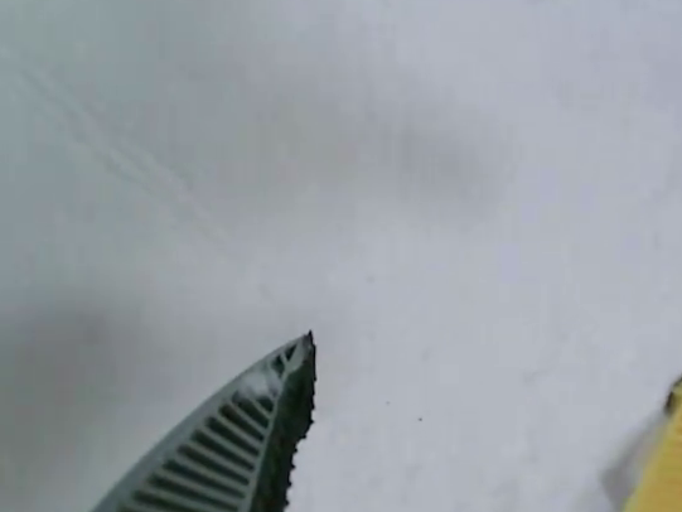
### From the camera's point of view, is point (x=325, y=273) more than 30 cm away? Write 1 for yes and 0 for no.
0

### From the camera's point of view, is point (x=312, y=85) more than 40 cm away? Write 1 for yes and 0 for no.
0

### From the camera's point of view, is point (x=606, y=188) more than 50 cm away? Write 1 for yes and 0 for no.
0

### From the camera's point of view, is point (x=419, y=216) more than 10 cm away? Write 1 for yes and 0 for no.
1

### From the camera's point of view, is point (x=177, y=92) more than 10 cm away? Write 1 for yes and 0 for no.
1

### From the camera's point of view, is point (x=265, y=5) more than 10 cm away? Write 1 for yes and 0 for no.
1

